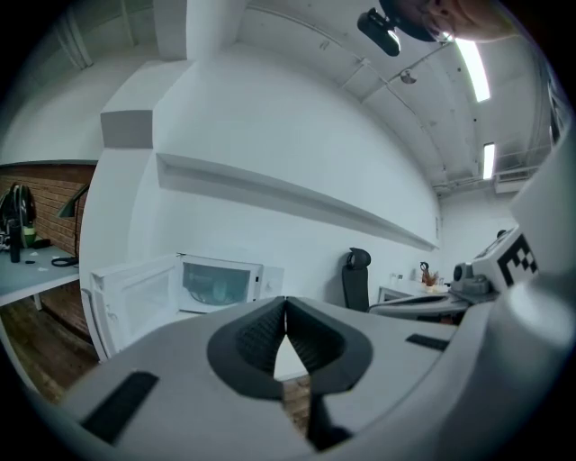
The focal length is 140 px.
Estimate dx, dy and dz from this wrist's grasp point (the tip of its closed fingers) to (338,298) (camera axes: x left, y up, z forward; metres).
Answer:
(-0.442, -0.555, 0.984)

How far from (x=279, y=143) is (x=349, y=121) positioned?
37.51 inches

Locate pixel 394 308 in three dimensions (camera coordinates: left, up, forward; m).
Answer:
(-0.102, -0.075, 0.100)

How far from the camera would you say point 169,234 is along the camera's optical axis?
64.0cm

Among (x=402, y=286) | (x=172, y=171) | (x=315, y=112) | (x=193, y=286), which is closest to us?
(x=193, y=286)

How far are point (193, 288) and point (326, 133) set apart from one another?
52.11 inches

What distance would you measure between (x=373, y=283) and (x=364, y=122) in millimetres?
1873

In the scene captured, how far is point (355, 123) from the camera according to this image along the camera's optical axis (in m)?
1.131

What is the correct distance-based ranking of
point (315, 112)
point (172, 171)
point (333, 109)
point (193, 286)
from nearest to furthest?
point (193, 286), point (172, 171), point (315, 112), point (333, 109)

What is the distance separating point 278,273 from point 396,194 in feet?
5.454

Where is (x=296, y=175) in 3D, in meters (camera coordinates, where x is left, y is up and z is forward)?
(-0.051, 0.340, 0.798)

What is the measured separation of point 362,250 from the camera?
42.53 inches

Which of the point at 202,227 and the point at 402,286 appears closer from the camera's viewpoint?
the point at 202,227

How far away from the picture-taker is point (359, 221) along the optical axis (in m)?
1.229

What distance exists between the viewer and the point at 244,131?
2.227 feet

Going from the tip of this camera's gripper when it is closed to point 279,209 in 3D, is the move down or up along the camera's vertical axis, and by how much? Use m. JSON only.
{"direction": "up", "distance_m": 0.196}

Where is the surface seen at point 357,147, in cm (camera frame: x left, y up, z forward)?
(-66.1, 79.3, 109.3)

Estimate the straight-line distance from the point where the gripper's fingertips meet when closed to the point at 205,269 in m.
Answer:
0.527

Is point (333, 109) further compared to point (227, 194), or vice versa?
point (333, 109)

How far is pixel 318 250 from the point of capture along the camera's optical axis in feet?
3.350

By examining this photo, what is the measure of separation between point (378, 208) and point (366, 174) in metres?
0.339

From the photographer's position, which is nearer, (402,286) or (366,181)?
(366,181)

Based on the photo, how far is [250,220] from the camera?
83.5cm

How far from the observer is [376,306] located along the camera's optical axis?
11.9 centimetres

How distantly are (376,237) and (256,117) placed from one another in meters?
1.559

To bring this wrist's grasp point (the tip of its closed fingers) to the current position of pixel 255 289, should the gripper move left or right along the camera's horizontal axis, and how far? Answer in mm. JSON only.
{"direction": "left", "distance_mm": 151}

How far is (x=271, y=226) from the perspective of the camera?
886mm
